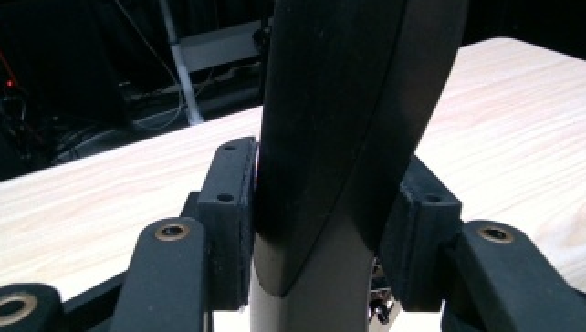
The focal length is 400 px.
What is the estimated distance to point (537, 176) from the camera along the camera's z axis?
373 mm

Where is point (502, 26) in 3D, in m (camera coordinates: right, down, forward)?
(0.700, -0.466, 1.336)

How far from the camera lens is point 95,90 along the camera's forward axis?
5.107ft

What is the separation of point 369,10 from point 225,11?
204.3 centimetres

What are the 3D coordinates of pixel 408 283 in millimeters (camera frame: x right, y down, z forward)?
(24, 25, 84)

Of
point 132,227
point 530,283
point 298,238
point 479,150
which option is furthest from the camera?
point 479,150

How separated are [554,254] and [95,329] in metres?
0.331

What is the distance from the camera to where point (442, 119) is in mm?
470

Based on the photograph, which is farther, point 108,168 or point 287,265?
point 108,168

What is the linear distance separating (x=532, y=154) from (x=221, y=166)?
400 mm

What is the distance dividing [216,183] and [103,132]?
1830 mm

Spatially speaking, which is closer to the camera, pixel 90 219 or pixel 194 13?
pixel 90 219

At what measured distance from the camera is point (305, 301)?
0.091 meters

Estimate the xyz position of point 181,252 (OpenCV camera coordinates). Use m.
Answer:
(-0.019, 0.015, 0.067)

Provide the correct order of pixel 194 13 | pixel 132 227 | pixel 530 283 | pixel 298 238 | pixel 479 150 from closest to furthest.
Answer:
pixel 530 283
pixel 298 238
pixel 132 227
pixel 479 150
pixel 194 13

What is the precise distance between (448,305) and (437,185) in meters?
0.025

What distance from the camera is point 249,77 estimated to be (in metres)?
2.131

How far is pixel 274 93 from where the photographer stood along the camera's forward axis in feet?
0.260

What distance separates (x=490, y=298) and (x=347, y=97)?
3.9cm

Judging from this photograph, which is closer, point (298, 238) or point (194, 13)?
point (298, 238)

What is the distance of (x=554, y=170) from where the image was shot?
0.377 meters

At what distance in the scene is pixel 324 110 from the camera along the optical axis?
7.0cm

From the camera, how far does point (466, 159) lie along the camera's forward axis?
403 millimetres
